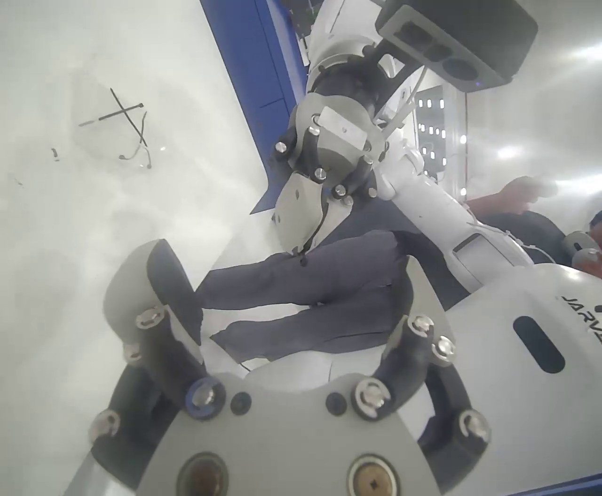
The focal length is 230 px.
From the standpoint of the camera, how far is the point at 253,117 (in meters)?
0.677

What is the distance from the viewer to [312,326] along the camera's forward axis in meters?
0.758

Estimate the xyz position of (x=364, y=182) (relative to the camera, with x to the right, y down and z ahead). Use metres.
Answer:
(0.055, -0.050, 0.171)

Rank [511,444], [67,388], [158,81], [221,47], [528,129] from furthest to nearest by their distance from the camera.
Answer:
1. [528,129]
2. [221,47]
3. [158,81]
4. [511,444]
5. [67,388]

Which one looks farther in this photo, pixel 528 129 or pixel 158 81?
pixel 528 129

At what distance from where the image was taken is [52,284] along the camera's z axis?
17.1 centimetres

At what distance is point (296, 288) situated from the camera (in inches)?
31.56

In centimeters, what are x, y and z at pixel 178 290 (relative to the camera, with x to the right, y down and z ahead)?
(-4.8, 1.8, 9.4)

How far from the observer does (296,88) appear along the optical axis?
0.712m

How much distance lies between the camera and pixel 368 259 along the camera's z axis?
702 millimetres

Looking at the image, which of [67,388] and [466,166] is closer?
[67,388]

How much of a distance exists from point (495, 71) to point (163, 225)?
334mm

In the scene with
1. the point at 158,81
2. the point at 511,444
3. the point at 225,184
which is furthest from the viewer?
the point at 225,184

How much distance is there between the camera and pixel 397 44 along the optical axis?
4.44 inches

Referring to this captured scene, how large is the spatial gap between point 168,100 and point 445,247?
55.6cm

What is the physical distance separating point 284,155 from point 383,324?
0.627 m

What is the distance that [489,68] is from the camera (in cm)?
9.4

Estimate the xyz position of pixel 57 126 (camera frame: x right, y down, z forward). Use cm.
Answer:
(-21.9, -11.4, 19.1)

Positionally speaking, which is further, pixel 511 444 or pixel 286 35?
pixel 286 35

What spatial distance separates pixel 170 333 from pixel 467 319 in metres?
0.366

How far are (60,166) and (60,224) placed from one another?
5.5 cm

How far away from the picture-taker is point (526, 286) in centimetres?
27.2
